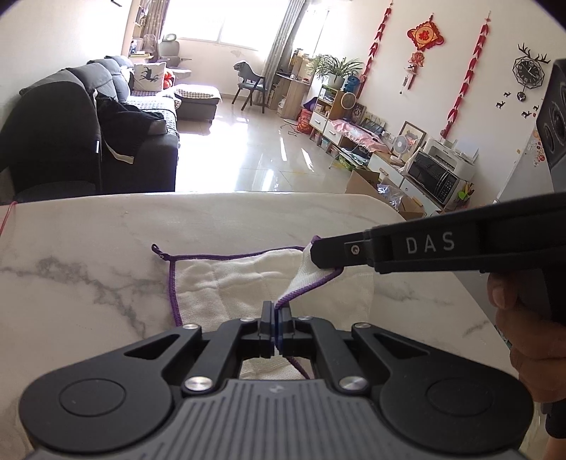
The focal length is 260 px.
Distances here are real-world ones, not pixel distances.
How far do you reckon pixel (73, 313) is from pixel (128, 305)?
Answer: It comes to 58 mm.
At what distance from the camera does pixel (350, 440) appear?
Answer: 40 mm from the camera.
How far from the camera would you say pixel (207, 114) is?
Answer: Approximately 2708 mm.
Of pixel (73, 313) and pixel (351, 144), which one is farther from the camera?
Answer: My answer is pixel (351, 144).
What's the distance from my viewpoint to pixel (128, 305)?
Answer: Estimated at 212 mm.
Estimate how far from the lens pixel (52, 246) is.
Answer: Pixel (52, 246) sits about 222 mm away.
